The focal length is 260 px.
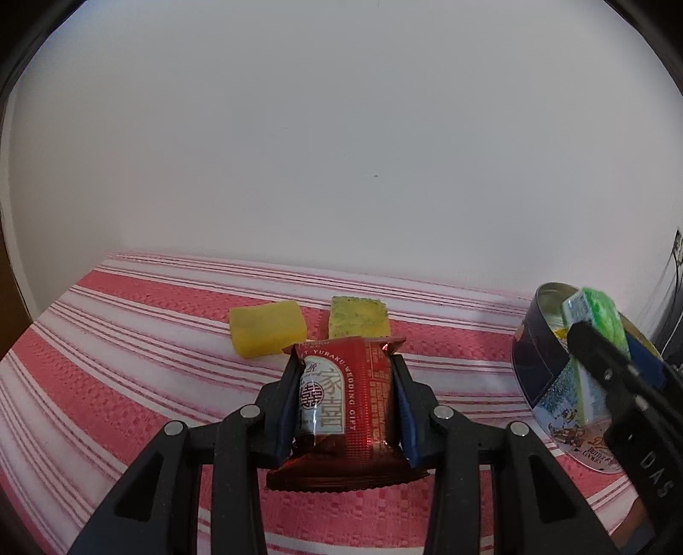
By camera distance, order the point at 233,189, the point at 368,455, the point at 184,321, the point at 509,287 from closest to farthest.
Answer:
the point at 368,455 < the point at 184,321 < the point at 233,189 < the point at 509,287

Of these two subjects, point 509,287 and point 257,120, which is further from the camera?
point 509,287

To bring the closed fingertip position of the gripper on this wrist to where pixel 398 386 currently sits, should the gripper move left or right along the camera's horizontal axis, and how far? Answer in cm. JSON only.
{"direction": "right", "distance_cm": 2.3}

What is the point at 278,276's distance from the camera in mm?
383

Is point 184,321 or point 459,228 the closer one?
point 184,321

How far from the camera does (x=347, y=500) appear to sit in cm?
13.3

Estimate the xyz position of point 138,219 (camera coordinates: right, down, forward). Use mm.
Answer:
(-381, -130, 384)

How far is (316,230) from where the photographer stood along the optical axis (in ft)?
1.256

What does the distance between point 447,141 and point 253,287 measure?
1.100 ft

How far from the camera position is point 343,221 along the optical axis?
1.221 ft

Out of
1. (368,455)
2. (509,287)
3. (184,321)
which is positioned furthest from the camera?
(509,287)

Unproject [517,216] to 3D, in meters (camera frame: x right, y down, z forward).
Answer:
(0.288, -0.114, 0.342)

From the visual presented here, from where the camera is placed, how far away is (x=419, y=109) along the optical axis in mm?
277

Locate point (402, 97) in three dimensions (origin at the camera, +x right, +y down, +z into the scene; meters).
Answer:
(0.083, -0.247, 0.271)

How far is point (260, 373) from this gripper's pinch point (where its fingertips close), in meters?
0.127

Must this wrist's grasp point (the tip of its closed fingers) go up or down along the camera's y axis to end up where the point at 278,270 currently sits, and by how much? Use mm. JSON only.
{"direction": "up", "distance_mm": 61}

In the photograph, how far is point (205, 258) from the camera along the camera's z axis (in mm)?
410

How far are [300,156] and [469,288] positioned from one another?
1.073ft

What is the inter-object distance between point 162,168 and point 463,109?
0.470m

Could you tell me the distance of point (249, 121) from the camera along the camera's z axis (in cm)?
29.9

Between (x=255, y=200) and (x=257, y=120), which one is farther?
(x=255, y=200)

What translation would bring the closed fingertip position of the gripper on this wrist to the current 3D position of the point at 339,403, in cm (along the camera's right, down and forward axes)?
(0.1, 0.6, -4.4)

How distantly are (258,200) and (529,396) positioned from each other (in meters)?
0.423

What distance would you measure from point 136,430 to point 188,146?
1.255 feet

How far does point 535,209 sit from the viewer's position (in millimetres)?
331

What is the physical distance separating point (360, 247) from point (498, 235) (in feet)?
0.744

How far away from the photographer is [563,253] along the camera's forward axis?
367mm
